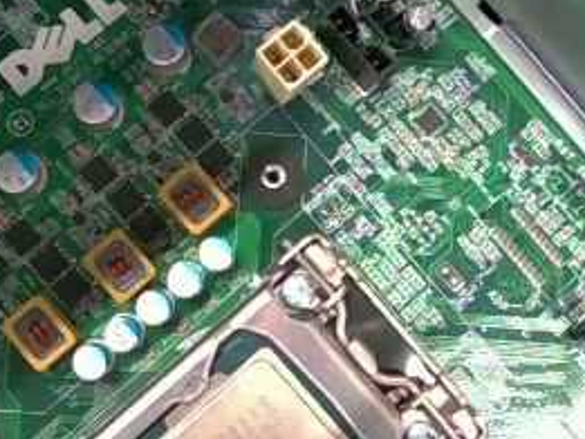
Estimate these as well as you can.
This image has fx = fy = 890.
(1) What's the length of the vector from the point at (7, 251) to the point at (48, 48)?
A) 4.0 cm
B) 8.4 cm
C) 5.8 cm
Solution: A
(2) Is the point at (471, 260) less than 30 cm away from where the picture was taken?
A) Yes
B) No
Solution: A
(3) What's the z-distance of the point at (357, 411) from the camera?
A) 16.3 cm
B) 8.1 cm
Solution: A
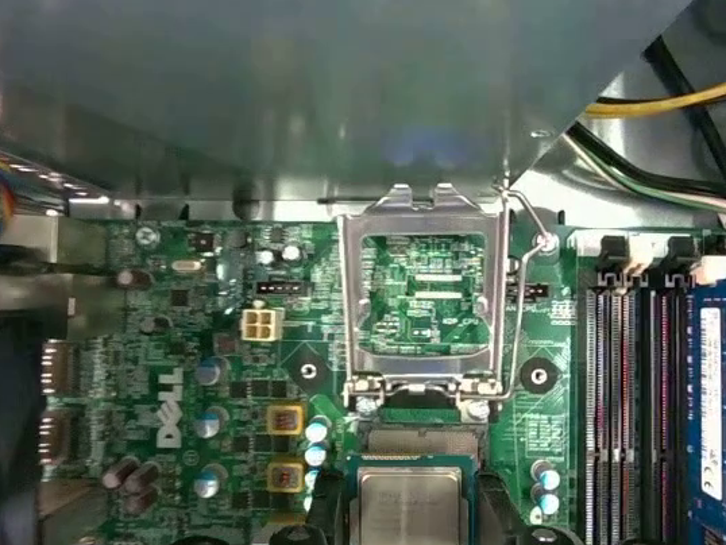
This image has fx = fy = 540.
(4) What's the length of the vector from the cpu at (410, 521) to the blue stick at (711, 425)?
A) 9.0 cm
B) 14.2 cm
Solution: A
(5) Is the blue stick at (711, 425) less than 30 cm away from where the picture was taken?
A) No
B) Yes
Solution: B
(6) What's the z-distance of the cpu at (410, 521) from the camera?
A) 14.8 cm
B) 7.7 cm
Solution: A
